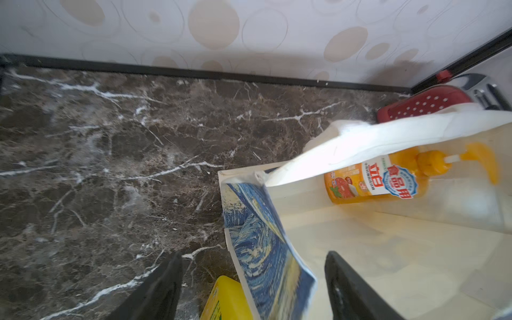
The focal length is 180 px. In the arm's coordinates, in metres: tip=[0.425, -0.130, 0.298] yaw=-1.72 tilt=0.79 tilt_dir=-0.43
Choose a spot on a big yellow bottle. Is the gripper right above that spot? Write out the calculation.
Big yellow bottle: pixel (392, 177)
Spot straight below the gripper: (215, 227)
Offset right in the image: about 0.272 m
Offset up in the image: about 0.076 m
Image right, in the arm's axes = (cos(yaw), sin(yaw)) = (cos(-1.72), sin(-1.72)) = (-0.149, -0.989)
Image up, in the arm's axes = (-sin(yaw), cos(yaw)) = (0.989, -0.149)
Move = offset right * image right + offset up * image up = 0.272 * (-0.149, -0.989) + 0.076 * (0.989, -0.149) = (0.035, -0.280) m
New position = tip + move = (0.425, -0.130) + (0.035, -0.280) = (0.460, -0.410) m
Length of the move = sqrt(0.035^2 + (-0.280)^2) = 0.282 m
Lined up (within 0.02 m)? 0.282 >= 0.02, so no
